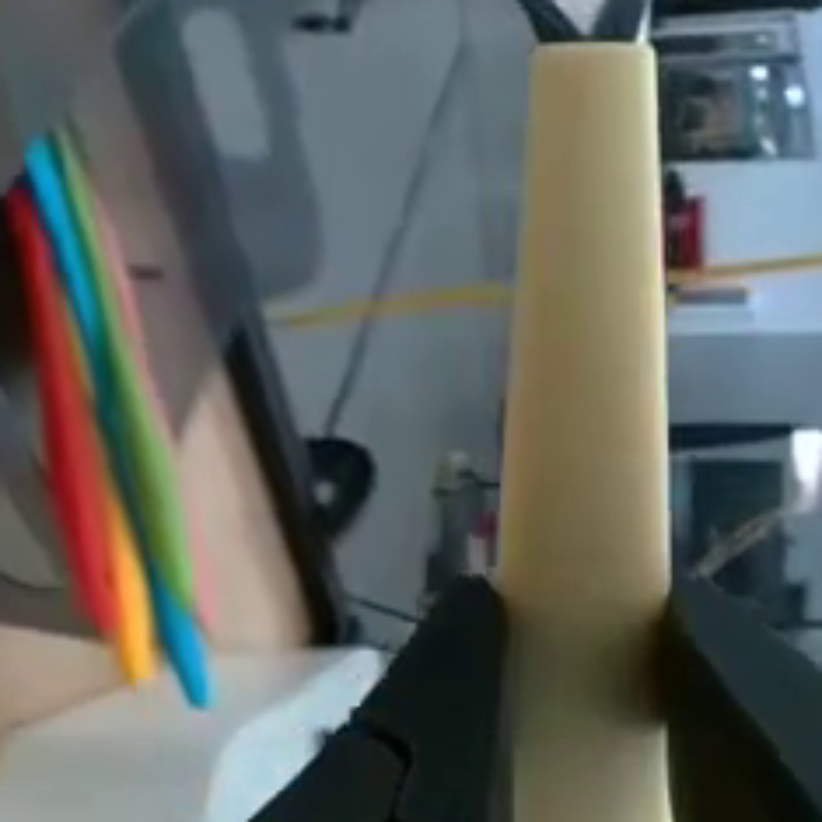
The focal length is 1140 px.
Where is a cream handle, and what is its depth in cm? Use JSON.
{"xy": [585, 407], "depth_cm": 10.6}
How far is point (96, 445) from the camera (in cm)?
25.3
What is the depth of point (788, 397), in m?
4.301
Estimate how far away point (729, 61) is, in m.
3.981
